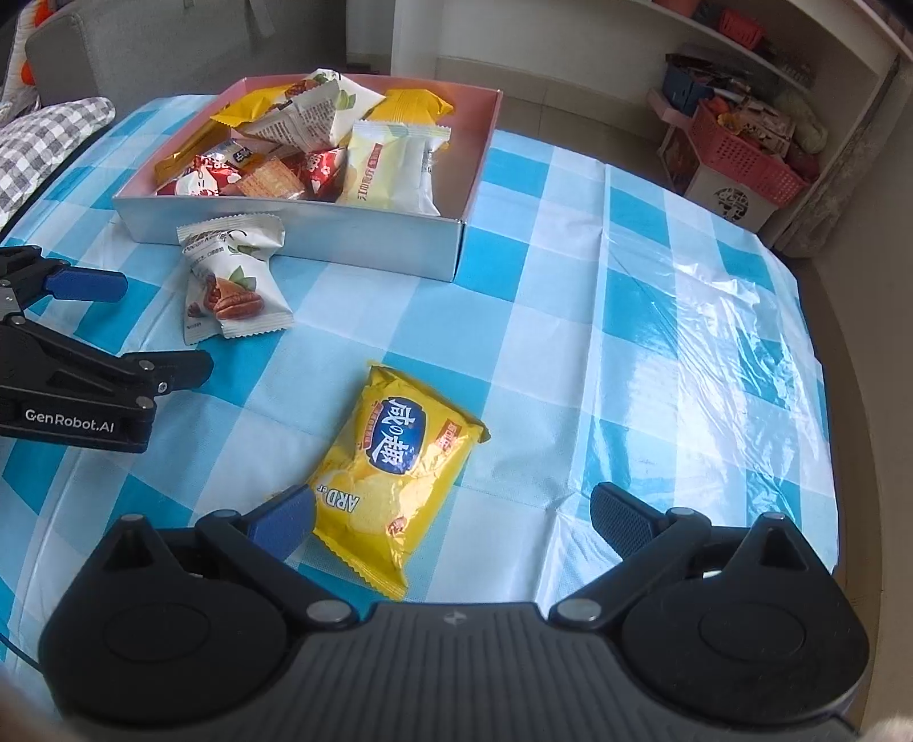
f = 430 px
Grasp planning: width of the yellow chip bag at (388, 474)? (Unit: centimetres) 5.2 centimetres
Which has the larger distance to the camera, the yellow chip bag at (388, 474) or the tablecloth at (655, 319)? the tablecloth
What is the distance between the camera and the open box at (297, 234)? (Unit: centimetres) 22.3 centimetres
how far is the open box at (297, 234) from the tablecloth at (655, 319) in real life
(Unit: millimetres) 228 millimetres
